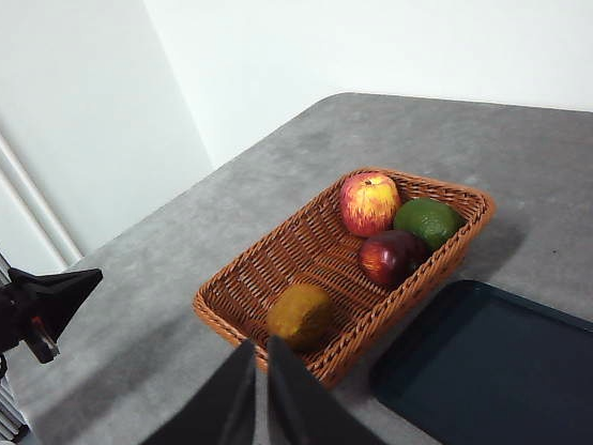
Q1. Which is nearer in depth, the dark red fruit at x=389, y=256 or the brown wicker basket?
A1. The dark red fruit.

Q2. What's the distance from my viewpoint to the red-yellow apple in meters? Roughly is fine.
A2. 0.54 m.

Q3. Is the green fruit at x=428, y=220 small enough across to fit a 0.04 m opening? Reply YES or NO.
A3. NO.

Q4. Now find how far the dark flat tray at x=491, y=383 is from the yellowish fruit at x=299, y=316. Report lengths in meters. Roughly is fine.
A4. 0.17 m.

